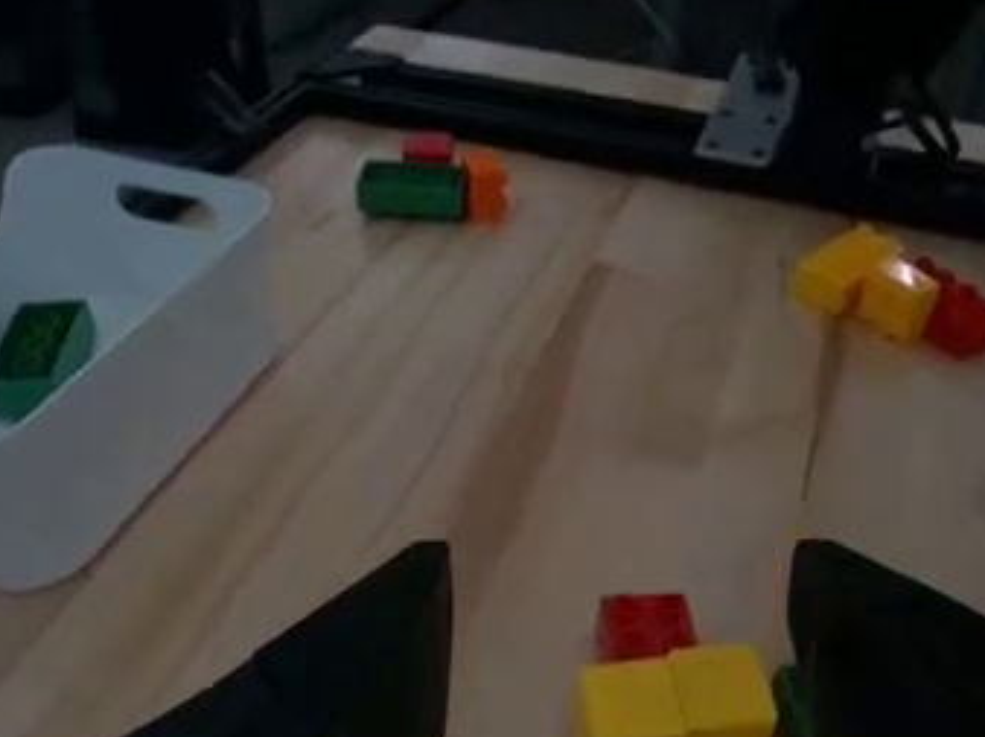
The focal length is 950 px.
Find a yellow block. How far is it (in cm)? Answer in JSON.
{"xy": [730, 715], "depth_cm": 29.7}
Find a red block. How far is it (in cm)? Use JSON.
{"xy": [645, 624], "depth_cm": 33.4}
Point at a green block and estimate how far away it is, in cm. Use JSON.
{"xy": [50, 336], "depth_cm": 43.9}
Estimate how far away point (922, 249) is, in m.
0.58
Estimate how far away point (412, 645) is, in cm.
8.4
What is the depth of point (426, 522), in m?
0.39
